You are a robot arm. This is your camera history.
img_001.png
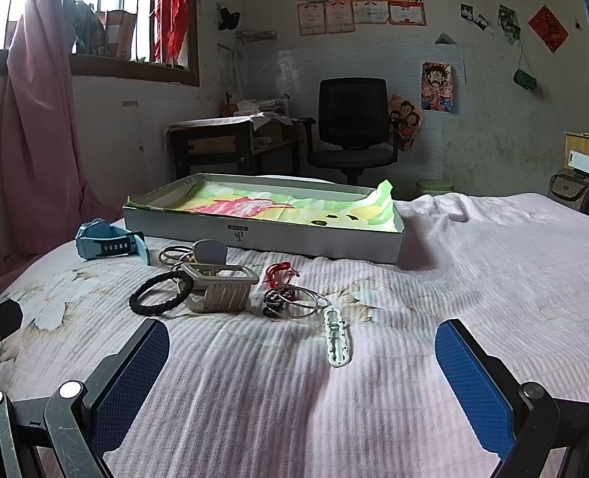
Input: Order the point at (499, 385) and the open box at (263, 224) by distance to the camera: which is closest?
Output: point at (499, 385)
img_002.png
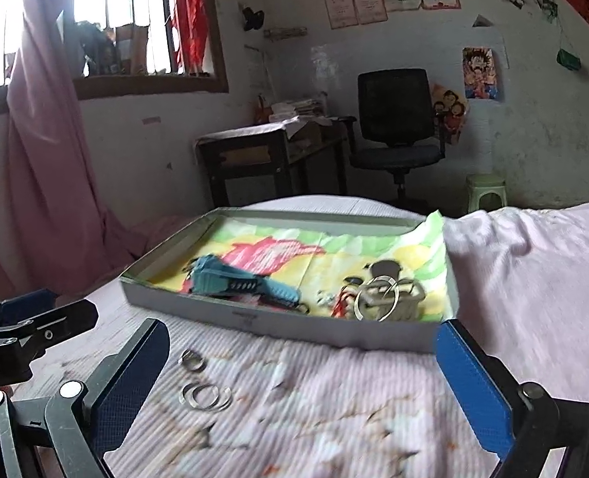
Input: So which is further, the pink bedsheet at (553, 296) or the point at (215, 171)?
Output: point at (215, 171)
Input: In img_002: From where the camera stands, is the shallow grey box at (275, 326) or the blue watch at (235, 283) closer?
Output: shallow grey box
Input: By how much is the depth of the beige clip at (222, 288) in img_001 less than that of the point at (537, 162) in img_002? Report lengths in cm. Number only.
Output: 146.2
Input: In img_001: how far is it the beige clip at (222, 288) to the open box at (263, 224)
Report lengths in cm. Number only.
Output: 12.1
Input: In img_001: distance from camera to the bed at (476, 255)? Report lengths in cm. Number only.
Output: 35.5
